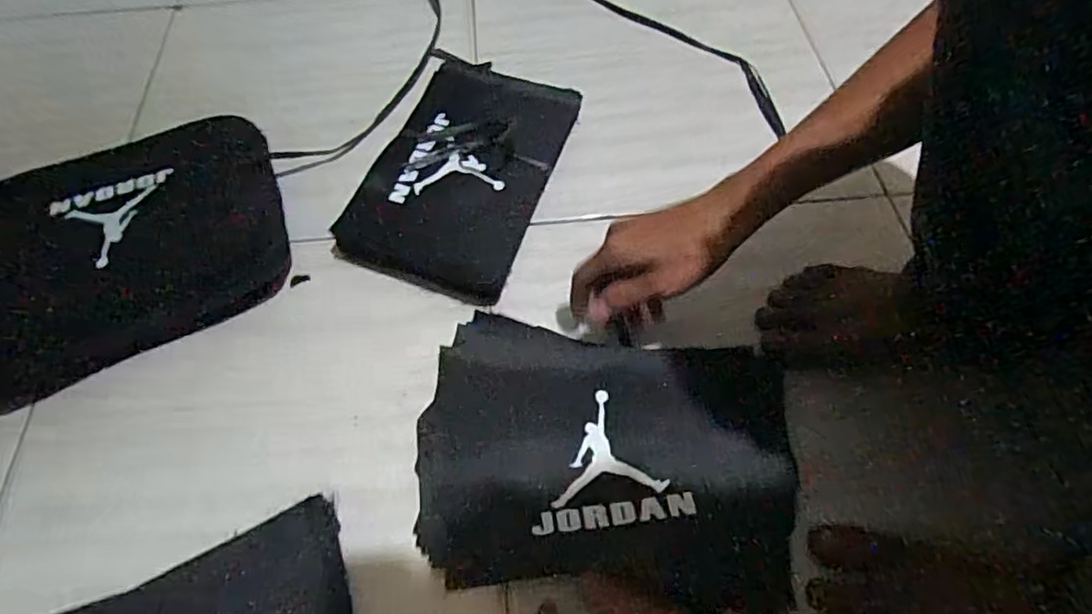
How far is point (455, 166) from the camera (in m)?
0.596
